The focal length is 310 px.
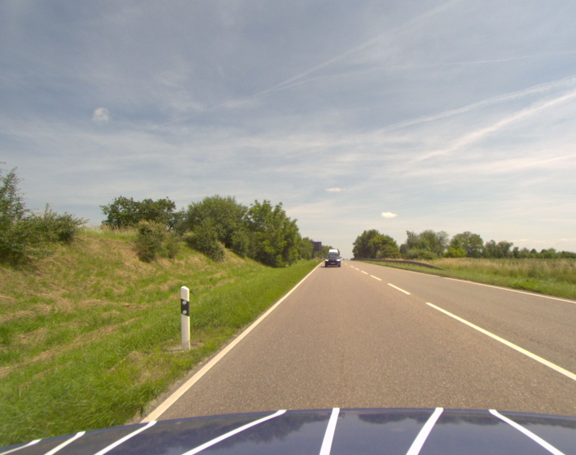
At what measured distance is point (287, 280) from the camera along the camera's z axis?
16737mm

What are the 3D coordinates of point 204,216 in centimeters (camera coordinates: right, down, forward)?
(-906, -112, 3668)

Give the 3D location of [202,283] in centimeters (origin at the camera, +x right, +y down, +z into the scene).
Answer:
(-409, 284, 1587)

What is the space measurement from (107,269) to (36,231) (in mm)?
3248

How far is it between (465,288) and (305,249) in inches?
2571

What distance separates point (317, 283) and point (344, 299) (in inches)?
245

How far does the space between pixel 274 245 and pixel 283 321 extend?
27.8 m

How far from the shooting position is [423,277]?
16998mm

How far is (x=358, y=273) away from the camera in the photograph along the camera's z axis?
23.4 m

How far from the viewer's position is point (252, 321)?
7509mm

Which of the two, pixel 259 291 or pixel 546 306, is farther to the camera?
pixel 259 291

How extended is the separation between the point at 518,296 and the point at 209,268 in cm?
1636

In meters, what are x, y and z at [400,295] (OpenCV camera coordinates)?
(4.14, 2.48, 10.50)

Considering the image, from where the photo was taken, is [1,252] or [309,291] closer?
[1,252]

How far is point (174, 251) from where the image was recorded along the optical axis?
16.9 m

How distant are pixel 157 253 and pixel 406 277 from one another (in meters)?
13.5

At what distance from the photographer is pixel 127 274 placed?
1287 centimetres

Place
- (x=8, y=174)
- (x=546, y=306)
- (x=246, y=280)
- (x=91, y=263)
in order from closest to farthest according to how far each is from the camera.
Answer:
(x=546, y=306) < (x=8, y=174) < (x=91, y=263) < (x=246, y=280)

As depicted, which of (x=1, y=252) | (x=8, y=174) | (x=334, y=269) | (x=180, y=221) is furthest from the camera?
(x=180, y=221)

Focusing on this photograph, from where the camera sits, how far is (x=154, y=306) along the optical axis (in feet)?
36.2

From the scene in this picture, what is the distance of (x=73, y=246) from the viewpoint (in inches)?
499

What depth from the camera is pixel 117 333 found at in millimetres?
7695

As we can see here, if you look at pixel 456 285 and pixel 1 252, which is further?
pixel 456 285
